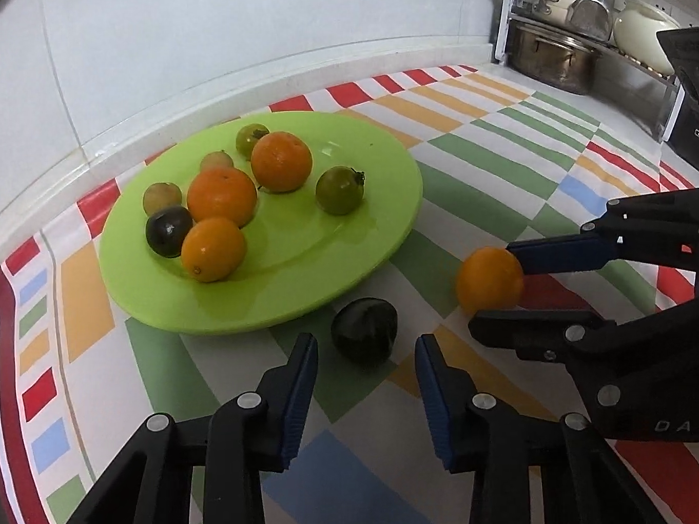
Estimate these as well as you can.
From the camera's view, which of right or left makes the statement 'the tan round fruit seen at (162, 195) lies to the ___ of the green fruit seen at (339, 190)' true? left
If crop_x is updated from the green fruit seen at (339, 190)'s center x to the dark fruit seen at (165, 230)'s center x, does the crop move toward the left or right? left
